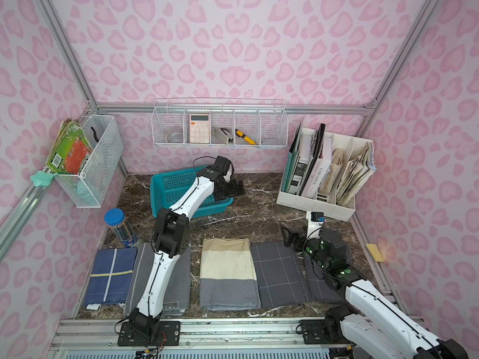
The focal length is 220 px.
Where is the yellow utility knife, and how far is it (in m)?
(249, 141), 0.989 m
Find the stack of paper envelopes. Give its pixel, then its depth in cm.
(353, 175), 93.9 cm
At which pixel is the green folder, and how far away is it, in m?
(292, 158), 0.894 m
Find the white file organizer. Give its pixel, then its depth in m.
(325, 172), 0.949 m
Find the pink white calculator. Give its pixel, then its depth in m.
(199, 133), 0.968 m
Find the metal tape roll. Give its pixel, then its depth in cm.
(177, 138), 98.7 cm
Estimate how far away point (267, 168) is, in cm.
126.2
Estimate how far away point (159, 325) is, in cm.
68.0
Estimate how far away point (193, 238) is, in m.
0.98
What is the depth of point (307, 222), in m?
0.74
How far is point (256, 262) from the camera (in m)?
0.89
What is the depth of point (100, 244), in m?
1.02
